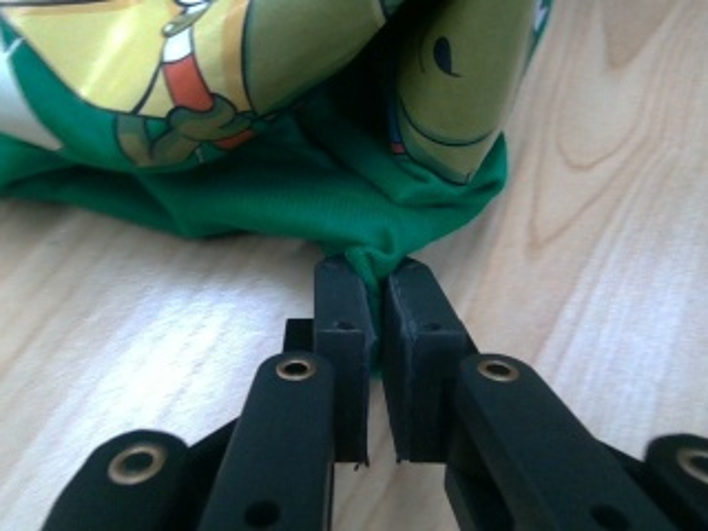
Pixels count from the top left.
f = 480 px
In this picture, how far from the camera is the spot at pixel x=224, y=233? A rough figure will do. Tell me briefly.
124 mm from the camera.
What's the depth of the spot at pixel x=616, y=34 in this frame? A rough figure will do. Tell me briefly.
About 159 mm.
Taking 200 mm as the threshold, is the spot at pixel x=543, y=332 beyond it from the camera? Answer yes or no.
No
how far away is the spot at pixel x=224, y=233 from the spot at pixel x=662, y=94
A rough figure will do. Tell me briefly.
About 138 mm apart.
